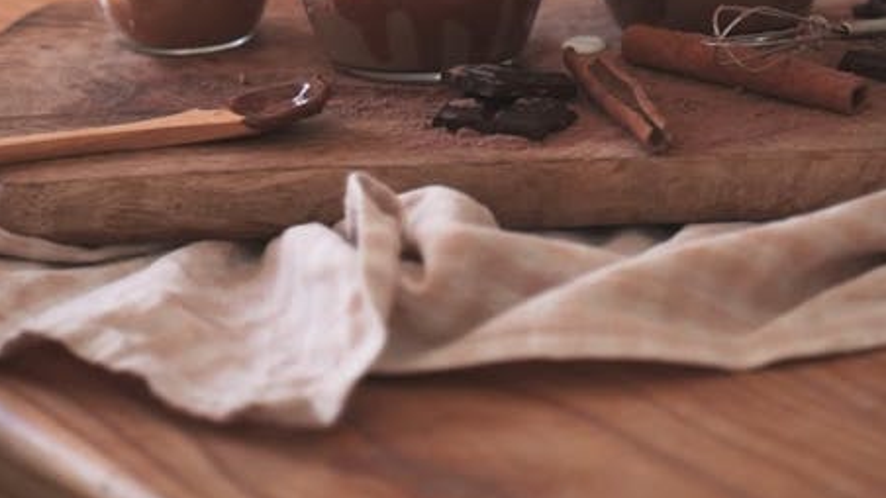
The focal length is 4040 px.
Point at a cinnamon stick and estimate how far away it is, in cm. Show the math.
Location: (743, 69)
Endpoints: (622, 40), (863, 97)
Size in the image = sqrt((863 - 622)^2 + (97 - 40)^2) = 248 px
True size: about 8.1 cm
Depth = focal length * true size / size in the image = 4040 * 8.1 / 248 = 132.0 cm
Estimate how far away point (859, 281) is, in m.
1.218
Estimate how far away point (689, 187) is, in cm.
126.5
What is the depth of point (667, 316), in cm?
120.0
